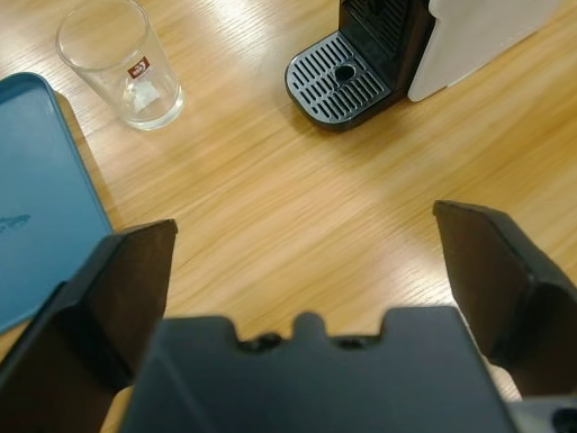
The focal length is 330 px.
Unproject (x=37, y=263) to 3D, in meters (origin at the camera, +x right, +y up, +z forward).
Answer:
(-0.224, -0.043, 0.306)

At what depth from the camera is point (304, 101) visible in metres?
0.31

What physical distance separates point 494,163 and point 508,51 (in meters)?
0.13

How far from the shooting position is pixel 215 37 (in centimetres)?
36.9

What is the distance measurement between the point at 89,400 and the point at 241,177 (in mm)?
256

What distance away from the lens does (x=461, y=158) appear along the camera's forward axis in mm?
311

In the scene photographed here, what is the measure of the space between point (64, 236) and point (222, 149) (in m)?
0.16

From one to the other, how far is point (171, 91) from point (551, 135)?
35.9 cm

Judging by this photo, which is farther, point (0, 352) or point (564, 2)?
point (564, 2)

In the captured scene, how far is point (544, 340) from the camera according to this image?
70 mm

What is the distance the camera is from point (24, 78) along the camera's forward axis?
0.36 metres

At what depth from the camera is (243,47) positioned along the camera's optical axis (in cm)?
36.3

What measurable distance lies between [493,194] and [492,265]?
256mm

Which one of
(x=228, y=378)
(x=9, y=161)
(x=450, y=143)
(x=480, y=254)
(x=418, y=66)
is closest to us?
(x=228, y=378)

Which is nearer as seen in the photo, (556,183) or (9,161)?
(556,183)

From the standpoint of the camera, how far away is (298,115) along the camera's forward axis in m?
0.34

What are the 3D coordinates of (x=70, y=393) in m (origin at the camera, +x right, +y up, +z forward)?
(-0.047, -0.038, 0.070)

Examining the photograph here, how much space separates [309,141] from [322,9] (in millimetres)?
155

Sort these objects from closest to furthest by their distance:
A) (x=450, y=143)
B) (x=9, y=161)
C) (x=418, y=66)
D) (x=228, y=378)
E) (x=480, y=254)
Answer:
(x=228, y=378), (x=480, y=254), (x=418, y=66), (x=450, y=143), (x=9, y=161)

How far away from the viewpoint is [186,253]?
0.30 metres

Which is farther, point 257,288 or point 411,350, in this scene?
point 257,288

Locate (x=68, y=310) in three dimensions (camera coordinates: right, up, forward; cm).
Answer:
(-4.6, -2.0, 7.1)

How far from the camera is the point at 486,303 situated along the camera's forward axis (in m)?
0.08
